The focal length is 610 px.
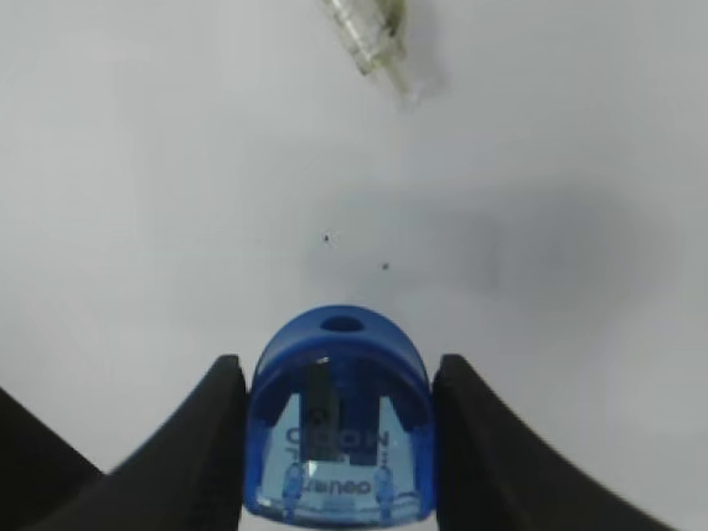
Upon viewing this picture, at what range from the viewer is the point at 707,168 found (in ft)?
0.452

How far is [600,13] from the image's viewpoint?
128 millimetres

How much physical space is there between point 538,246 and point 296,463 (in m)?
0.079

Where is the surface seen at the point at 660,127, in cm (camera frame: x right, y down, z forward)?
(6.8, -3.1, 13.6)

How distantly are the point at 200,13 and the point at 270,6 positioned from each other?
0.017 m

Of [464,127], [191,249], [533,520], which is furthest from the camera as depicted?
[191,249]

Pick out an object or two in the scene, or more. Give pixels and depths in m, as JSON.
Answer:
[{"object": "blue pencil sharpener", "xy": [340, 423], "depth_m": 0.112}]

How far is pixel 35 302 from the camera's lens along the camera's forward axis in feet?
0.602

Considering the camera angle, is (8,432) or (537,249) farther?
(8,432)

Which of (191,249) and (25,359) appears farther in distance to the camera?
(25,359)

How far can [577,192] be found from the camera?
0.144 m

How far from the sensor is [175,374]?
7.31 inches

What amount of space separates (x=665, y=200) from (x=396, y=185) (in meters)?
0.062

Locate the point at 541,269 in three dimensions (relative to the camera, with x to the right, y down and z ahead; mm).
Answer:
(47, 1, 153)

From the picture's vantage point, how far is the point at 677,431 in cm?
16.6

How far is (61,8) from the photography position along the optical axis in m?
0.146

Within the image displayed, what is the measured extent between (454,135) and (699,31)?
2.12 inches

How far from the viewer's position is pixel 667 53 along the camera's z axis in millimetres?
129
